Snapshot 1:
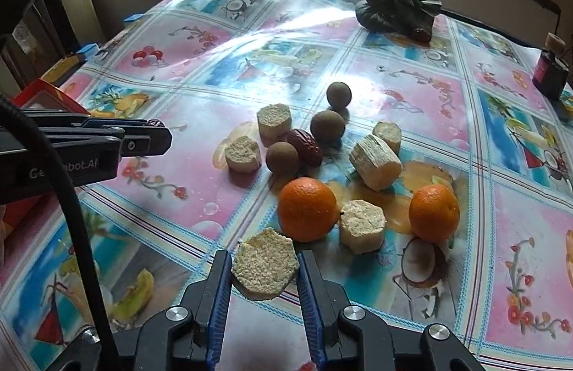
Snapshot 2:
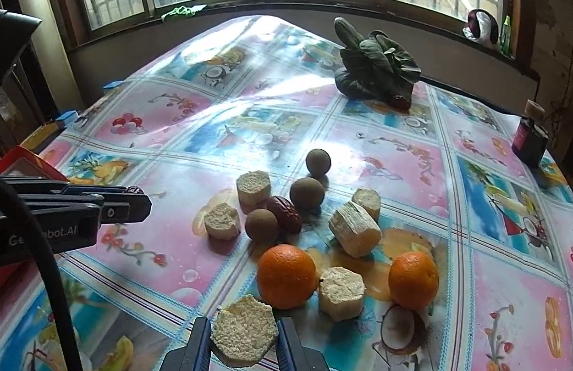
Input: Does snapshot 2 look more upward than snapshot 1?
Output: Yes
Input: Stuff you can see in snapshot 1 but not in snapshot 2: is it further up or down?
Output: Down
